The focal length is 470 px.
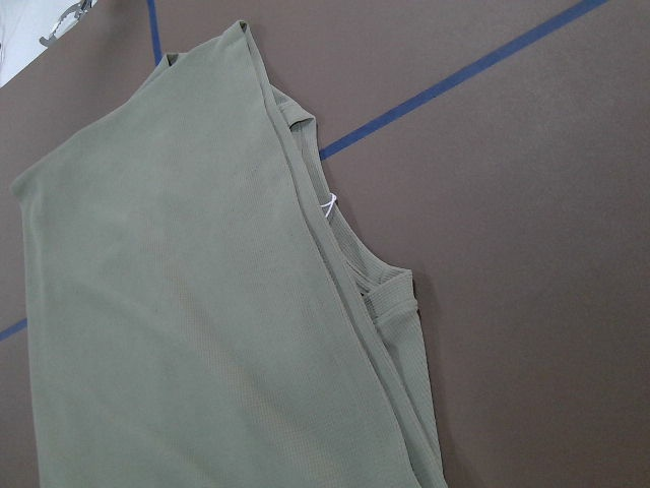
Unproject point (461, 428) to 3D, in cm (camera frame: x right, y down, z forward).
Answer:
(7.6, 10.4, 26.3)

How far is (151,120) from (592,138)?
403 mm

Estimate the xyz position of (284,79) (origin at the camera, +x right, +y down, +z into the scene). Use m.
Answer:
(-0.037, -0.144, 0.415)

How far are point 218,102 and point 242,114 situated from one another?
39 millimetres

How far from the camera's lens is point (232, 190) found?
39.7 centimetres

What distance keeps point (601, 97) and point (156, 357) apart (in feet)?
1.200

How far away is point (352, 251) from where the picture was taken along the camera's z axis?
329mm

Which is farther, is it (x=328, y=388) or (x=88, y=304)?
(x=88, y=304)

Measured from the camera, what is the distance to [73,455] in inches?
15.21

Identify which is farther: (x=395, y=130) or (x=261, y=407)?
(x=395, y=130)

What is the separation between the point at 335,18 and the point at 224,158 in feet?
0.507

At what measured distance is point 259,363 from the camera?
1.095 feet

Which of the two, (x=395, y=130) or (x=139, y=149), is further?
(x=139, y=149)

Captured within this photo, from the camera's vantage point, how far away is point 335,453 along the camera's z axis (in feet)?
0.950

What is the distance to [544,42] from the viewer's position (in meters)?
0.312

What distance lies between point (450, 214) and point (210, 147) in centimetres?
23.2

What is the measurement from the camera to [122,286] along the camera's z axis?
0.423 meters

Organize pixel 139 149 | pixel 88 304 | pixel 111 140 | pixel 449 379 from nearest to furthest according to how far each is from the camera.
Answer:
pixel 449 379, pixel 88 304, pixel 139 149, pixel 111 140

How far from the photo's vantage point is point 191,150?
440 millimetres

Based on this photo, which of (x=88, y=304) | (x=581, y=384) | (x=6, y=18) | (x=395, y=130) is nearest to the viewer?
(x=581, y=384)

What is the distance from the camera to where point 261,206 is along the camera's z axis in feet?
1.229

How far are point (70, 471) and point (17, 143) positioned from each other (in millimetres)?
433

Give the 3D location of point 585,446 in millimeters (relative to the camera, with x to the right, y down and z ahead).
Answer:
(129, 102, 234)
